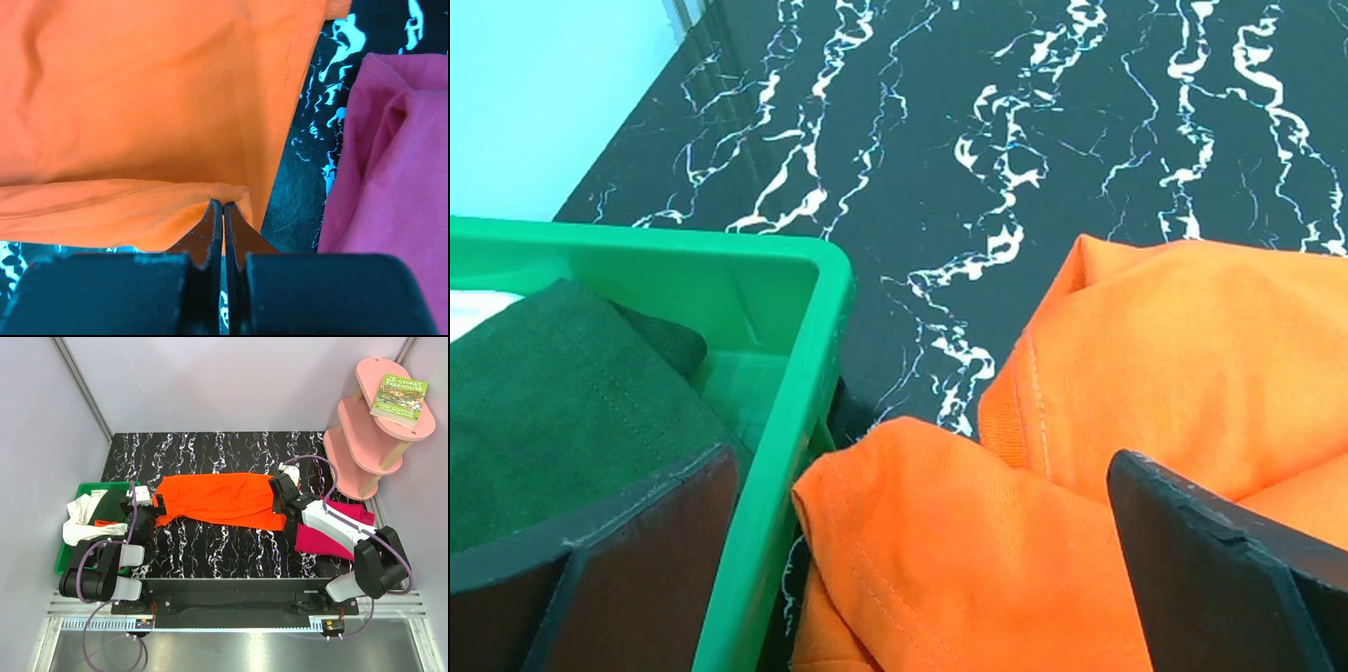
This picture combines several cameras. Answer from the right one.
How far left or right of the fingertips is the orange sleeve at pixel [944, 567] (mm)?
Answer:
7 millimetres to the right
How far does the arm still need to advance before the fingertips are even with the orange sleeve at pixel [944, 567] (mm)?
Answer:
7 millimetres
